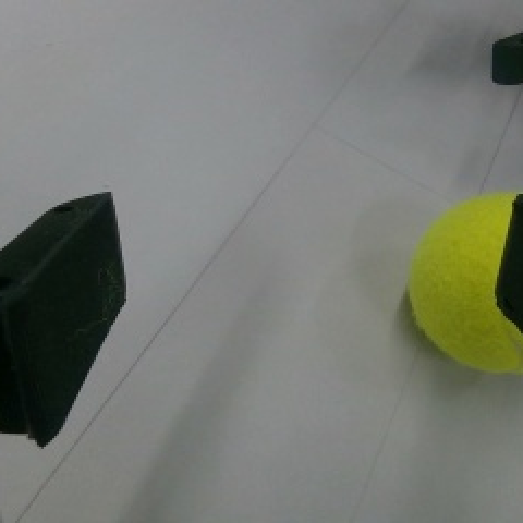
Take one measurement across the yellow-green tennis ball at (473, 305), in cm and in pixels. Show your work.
Physical span ≈ 5.8 cm
Edge pixels: (455, 207), (485, 368)
Span in the image = √((485 - 455)² + (368 - 207)²) = 164 px
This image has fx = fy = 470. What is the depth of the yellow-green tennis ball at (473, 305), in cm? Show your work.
Distance from the camera = focal length · physical span / span in the image = 470 · 5.8 / 164 = 16.6 cm
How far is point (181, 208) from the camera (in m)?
0.206
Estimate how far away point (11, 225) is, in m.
0.186
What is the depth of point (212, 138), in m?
0.229
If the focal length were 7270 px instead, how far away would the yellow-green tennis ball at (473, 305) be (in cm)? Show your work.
Distance from the camera = focal length · physical span / span in the image = 7270 · 5.8 / 164 = 257.1 cm
